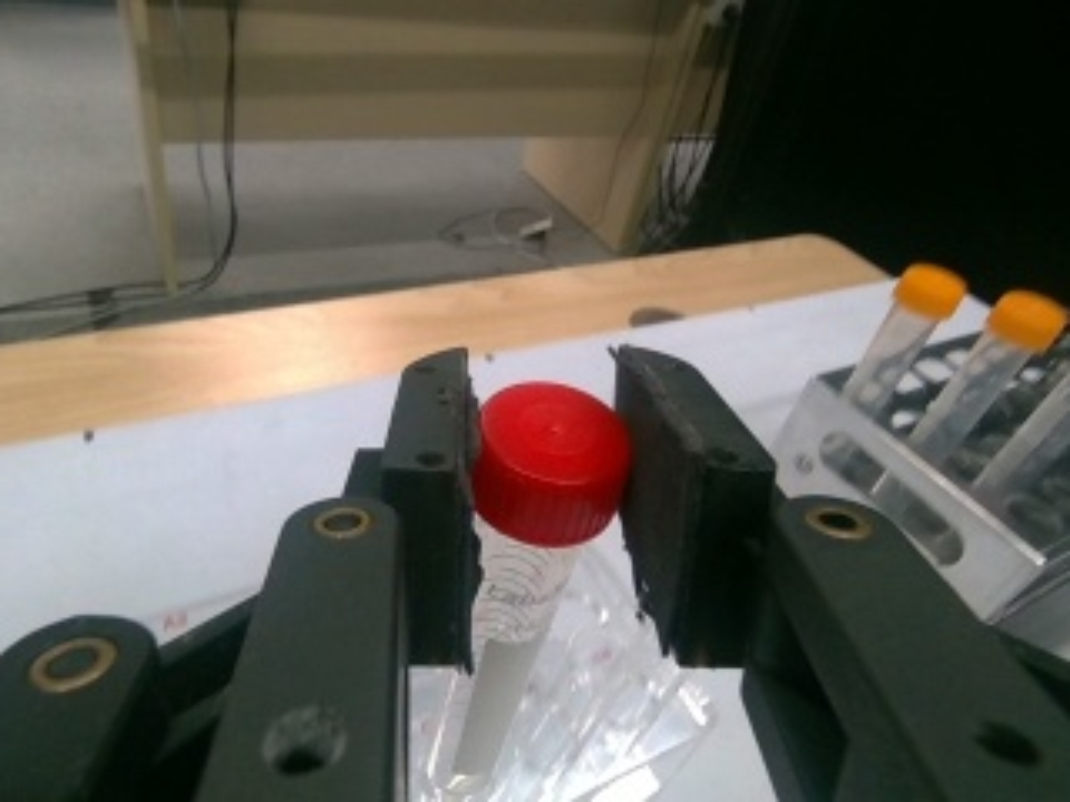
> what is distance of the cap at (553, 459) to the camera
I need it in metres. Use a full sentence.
The cap at (553, 459) is at a depth of 0.090 m.
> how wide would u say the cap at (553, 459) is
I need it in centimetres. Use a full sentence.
The cap at (553, 459) has a width of 1.9 cm.
